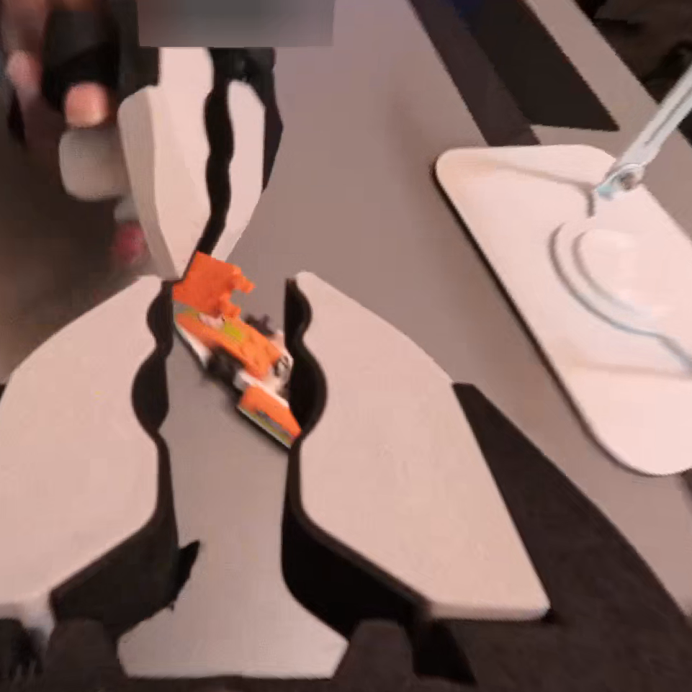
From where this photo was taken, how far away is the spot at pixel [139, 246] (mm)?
From the viewpoint of this photo, the spot at pixel [139, 246] is 213 mm away.

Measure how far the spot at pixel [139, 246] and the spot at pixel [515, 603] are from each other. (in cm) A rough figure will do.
In the real scene, the spot at pixel [139, 246] and the spot at pixel [515, 603] are separated by 19 cm, point to point.

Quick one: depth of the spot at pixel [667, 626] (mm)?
The camera is separated from the spot at pixel [667, 626] by 71 mm.

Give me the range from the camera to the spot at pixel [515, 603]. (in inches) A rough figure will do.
The distance between the lens and the spot at pixel [515, 603] is 3 in.

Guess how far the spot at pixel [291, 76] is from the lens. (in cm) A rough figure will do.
The distance from the camera to the spot at pixel [291, 76] is 40 cm.

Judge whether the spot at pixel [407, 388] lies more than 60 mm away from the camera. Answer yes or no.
Yes.

